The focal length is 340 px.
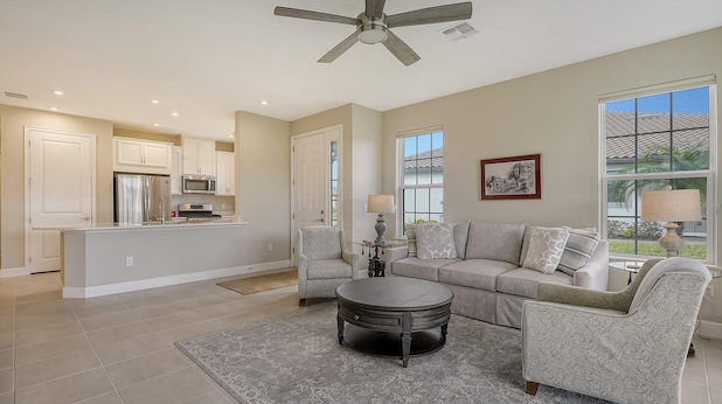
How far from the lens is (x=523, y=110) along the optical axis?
403 centimetres

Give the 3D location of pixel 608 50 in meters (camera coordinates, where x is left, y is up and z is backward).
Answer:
(-2.46, 1.51, -3.36)

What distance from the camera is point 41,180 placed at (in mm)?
5509

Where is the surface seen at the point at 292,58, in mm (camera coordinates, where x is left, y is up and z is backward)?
(714, 1500, -3571)

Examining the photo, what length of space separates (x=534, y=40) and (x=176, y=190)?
692 centimetres

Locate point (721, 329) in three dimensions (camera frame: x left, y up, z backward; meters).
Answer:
(-3.11, -1.10, -2.88)

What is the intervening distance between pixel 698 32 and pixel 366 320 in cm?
383

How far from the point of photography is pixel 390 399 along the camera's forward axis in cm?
198

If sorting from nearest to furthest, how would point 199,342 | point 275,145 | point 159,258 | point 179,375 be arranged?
point 179,375, point 199,342, point 159,258, point 275,145

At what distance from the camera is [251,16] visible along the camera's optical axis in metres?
2.76

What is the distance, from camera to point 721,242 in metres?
2.90

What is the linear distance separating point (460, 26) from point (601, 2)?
1.02m

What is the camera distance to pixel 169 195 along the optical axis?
7.02 m

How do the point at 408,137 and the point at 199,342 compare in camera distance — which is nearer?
the point at 199,342

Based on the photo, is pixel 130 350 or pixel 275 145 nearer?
pixel 130 350

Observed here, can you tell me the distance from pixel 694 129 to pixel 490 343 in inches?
109

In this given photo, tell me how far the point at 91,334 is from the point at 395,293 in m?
2.69

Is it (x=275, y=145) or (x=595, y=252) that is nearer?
(x=595, y=252)

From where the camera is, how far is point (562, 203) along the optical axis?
148 inches

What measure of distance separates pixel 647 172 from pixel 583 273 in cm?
146

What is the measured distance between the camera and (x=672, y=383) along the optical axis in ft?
5.60

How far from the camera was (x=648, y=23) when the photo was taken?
9.37 ft

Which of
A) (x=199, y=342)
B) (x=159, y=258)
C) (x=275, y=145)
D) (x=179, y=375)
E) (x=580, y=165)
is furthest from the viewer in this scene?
(x=275, y=145)
